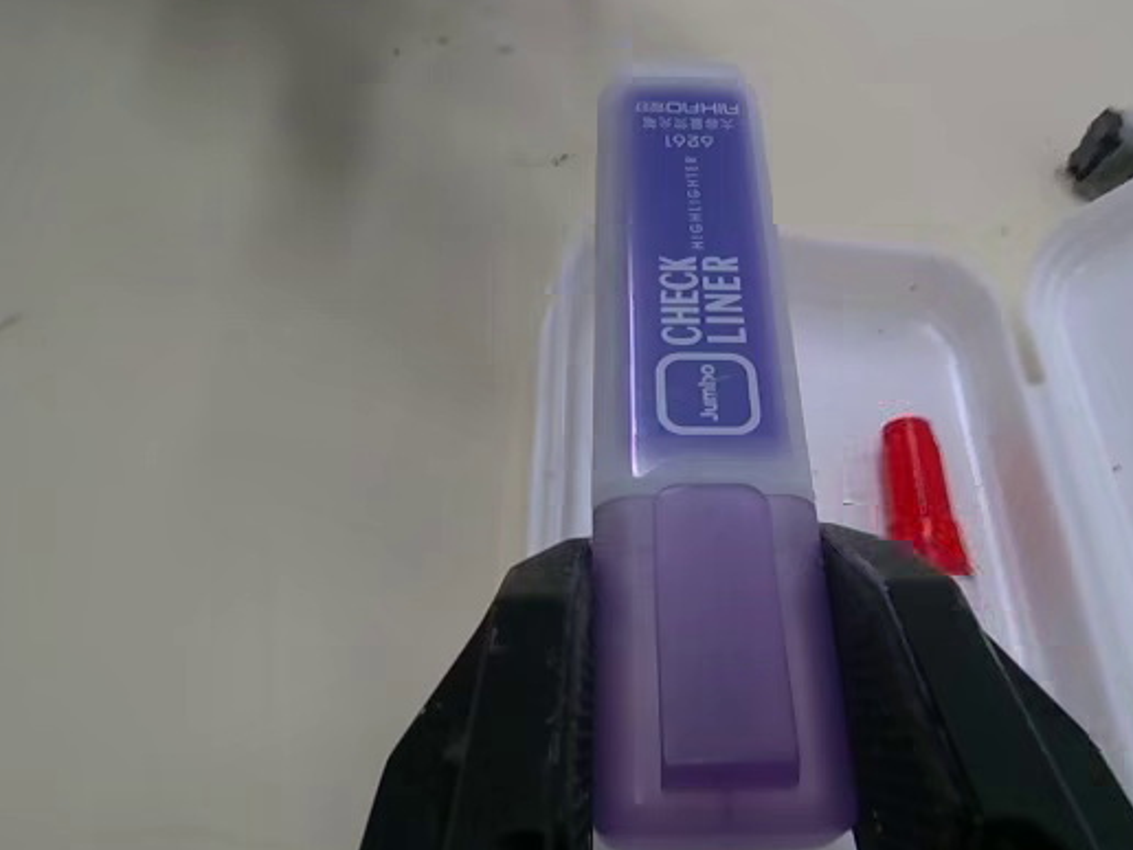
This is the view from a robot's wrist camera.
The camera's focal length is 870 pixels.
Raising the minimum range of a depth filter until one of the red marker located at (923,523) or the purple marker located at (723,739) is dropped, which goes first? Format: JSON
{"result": "the purple marker"}

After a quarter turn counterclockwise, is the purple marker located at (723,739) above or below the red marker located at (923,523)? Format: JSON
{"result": "below"}

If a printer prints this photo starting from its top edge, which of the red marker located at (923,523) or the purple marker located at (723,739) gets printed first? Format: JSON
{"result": "the red marker"}

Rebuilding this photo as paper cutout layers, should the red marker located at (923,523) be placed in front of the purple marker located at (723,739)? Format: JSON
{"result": "no"}

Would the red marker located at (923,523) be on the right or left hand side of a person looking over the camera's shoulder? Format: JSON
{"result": "right"}

